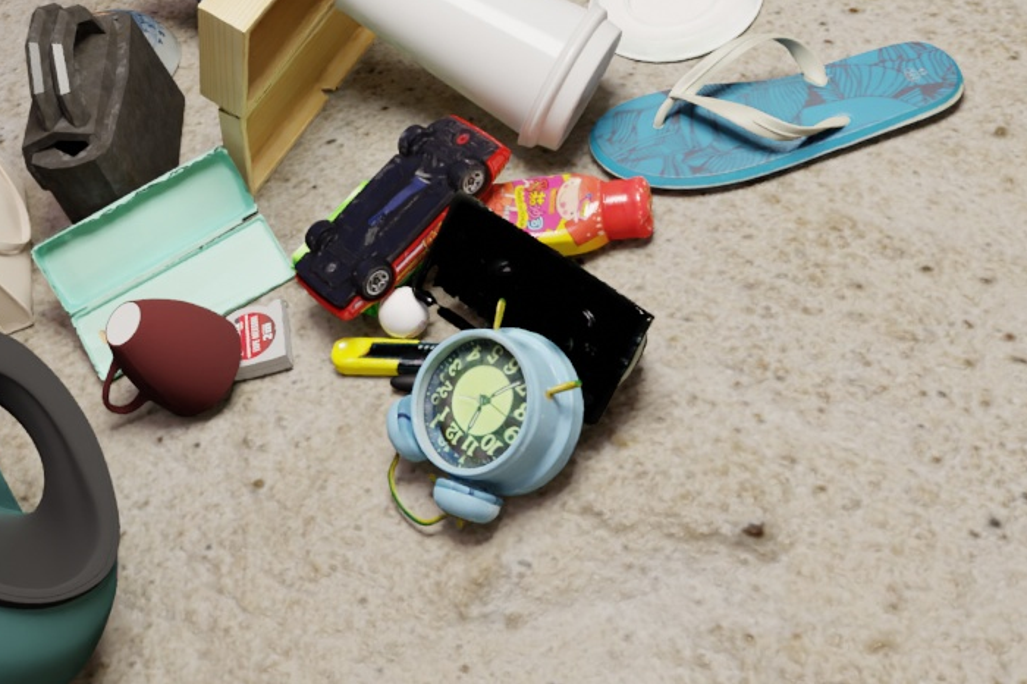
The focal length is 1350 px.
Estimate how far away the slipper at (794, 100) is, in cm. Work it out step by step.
Opposite edges: (592, 157), (964, 81)
Real span across the line of sight ≈ 30.3 cm
Span in the image = sqrt((964 - 592)^2 + (157 - 81)^2) = 380 px
Depth = focal length * real span / span in the image = 1350 * 30.3 / 380 = 107.6 cm
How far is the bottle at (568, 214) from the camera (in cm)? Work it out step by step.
Opposite edges: (488, 207), (650, 189)
Real span across the line of sight ≈ 12.9 cm
Span in the image = sqrt((650 - 488)^2 + (207 - 189)^2) = 163 px
Depth = focal length * real span / span in the image = 1350 * 12.9 / 163 = 106.8 cm
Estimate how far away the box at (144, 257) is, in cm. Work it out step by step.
Opposite edges: (65, 312), (257, 207)
Real span across the line of sight ≈ 18.5 cm
Span in the image = sqrt((257 - 65)^2 + (312 - 207)^2) = 219 px
Depth = focal length * real span / span in the image = 1350 * 18.5 / 219 = 114.0 cm
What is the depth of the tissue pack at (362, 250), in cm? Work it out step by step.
Opposite edges: (308, 293), (447, 180)
Real span across the line of sight ≈ 14.8 cm
Span in the image = sqrt((447 - 308)^2 + (293 - 180)^2) = 179 px
Depth = focal length * real span / span in the image = 1350 * 14.8 / 179 = 111.6 cm
